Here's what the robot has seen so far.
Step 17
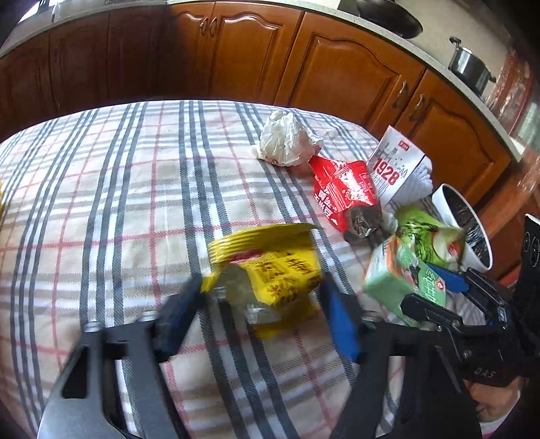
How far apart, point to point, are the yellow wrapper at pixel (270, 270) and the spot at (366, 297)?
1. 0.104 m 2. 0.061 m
1. 0.104 m
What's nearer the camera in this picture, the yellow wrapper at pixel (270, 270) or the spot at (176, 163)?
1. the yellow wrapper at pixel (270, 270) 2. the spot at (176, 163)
1. the yellow wrapper at pixel (270, 270)
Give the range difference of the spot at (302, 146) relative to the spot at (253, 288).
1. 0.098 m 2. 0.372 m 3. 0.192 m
1. 0.098 m
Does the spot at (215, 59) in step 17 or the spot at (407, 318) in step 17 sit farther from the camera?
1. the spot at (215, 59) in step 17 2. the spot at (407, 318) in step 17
1. the spot at (215, 59) in step 17
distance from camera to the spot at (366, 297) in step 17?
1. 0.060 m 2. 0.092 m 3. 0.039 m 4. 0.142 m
4. 0.142 m
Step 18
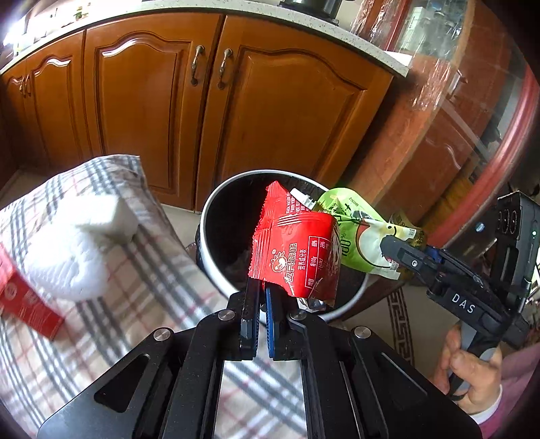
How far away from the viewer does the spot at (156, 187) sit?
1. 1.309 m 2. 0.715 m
2. 0.715 m
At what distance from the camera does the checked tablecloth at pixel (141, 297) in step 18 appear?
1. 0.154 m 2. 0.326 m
1. 0.154 m
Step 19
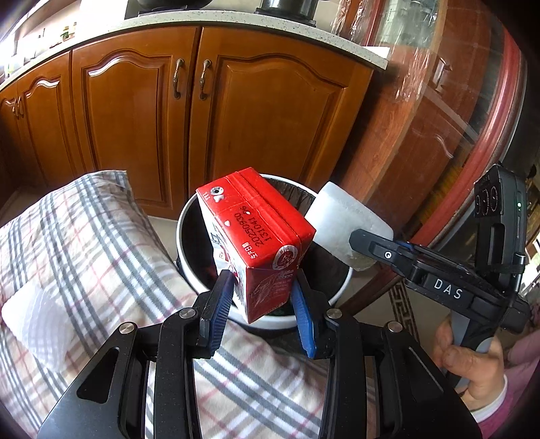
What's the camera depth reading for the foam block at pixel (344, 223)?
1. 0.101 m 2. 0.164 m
2. 0.164 m
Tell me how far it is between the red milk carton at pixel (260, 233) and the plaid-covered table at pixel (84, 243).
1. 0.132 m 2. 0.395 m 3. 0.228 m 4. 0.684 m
3. 0.228 m
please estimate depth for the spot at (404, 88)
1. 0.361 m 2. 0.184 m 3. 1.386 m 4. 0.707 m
1. 0.361 m
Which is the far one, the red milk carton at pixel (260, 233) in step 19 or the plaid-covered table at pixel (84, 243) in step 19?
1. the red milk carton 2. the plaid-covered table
2. the plaid-covered table
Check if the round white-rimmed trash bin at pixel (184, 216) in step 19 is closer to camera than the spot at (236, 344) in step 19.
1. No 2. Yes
1. No
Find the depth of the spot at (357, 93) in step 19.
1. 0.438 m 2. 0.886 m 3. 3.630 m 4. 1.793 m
1. 0.438 m
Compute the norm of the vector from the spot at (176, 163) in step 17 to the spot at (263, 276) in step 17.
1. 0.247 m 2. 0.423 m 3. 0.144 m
3. 0.144 m
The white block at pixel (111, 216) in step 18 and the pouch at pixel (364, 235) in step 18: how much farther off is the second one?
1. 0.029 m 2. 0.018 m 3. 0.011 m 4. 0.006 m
1. 0.029 m
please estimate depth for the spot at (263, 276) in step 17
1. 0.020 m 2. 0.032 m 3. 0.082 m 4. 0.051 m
3. 0.082 m
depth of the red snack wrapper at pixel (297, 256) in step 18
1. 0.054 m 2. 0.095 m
2. 0.095 m
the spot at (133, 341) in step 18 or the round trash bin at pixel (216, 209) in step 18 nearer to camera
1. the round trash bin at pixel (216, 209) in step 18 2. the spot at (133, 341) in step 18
2. the spot at (133, 341) in step 18
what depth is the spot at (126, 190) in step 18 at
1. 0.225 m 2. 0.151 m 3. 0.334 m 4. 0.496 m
1. 0.225 m
